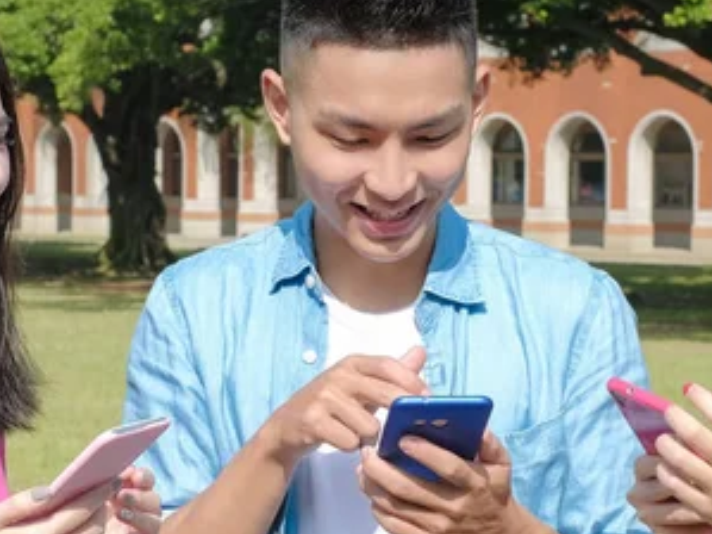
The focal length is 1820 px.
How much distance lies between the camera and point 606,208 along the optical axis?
4294 cm

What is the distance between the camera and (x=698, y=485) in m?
2.46

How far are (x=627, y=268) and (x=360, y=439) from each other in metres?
32.5

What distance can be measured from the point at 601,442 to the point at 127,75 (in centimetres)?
2842

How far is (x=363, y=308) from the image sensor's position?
2939mm

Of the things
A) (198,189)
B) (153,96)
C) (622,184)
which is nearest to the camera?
(153,96)

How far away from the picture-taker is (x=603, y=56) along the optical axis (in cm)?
2815

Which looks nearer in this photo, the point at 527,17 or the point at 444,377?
the point at 444,377

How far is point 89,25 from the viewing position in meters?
21.8

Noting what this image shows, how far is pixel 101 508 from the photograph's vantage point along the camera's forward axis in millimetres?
2526

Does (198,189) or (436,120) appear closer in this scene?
(436,120)

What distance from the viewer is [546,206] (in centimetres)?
4393

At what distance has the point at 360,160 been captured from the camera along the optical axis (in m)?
2.69

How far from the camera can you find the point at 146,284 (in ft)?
93.5

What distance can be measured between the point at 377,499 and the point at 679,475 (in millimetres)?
413

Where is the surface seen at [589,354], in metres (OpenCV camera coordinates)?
(0.36, 0.13, 2.82)

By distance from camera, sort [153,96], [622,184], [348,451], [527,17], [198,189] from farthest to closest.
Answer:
[198,189]
[622,184]
[153,96]
[527,17]
[348,451]

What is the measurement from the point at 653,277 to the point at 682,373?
15916 millimetres

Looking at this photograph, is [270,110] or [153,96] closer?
[270,110]

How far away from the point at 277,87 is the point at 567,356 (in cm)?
62

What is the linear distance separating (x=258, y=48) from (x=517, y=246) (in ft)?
74.8

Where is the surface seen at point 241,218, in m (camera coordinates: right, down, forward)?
(-3.13, -1.34, 49.70)

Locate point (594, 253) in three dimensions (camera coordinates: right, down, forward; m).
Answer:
(5.37, -0.30, 41.05)
